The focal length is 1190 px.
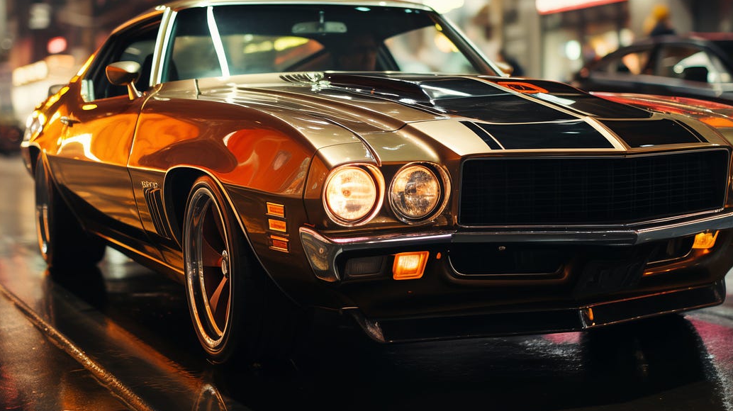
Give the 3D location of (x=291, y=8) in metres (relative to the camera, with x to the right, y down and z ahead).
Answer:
(-0.35, -0.93, 5.60)

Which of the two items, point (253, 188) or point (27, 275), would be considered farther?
point (27, 275)

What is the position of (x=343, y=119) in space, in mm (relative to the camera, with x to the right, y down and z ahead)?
(-78, -292, 4017)

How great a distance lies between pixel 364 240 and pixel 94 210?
2721mm

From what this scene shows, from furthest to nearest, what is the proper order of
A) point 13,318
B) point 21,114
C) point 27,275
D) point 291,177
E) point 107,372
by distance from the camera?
point 21,114
point 27,275
point 13,318
point 107,372
point 291,177

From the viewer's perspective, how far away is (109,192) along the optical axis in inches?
221

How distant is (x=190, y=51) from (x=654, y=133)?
87.5 inches

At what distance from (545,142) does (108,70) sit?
231cm

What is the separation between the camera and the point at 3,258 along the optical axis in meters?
7.90

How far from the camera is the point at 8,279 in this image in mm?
6908

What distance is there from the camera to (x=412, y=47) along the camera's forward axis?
259 inches

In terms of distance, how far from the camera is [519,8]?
2439cm

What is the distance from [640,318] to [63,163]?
11.4 ft

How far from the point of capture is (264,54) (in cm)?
542

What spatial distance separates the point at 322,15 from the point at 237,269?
1911 mm

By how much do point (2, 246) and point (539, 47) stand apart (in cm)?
1716

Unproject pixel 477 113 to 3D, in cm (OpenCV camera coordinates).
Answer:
(39, -32, 413)

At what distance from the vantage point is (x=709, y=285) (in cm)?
453

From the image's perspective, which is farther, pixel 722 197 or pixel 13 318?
pixel 13 318

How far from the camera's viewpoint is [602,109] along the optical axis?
4.40m

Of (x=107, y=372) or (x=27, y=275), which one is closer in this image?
(x=107, y=372)

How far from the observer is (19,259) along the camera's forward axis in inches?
307

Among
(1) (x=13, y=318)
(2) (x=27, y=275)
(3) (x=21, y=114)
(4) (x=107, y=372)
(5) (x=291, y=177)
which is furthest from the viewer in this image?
(3) (x=21, y=114)
